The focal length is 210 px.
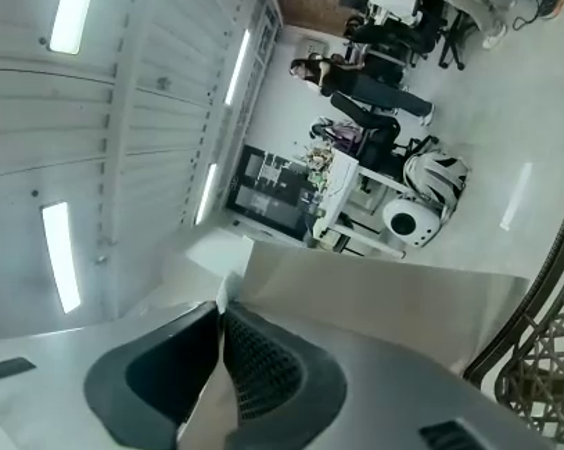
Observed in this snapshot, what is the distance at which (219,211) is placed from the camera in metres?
5.221

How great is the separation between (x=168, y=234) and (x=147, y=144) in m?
2.116

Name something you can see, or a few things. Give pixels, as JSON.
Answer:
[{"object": "cloth", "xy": [209, 407]}]

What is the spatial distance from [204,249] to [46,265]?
281.1 cm

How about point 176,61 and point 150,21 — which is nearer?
point 150,21

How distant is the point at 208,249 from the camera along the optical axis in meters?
4.012

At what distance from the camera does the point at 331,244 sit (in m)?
2.439

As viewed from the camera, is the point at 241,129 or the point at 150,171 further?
the point at 241,129

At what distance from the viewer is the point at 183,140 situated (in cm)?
292.4

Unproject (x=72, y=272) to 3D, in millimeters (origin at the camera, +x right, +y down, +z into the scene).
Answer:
(-1799, 490, 1257)

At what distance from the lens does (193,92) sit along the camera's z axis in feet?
8.363

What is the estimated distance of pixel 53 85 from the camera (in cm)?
72.6

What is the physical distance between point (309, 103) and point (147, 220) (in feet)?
13.332

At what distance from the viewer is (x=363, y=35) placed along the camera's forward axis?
7.401 feet

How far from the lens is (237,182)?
4.995 meters

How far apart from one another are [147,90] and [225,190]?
10.834ft

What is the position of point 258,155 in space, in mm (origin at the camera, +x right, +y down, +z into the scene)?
(-506, -1616, 4727)

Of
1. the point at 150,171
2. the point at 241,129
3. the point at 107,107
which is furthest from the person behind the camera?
the point at 241,129
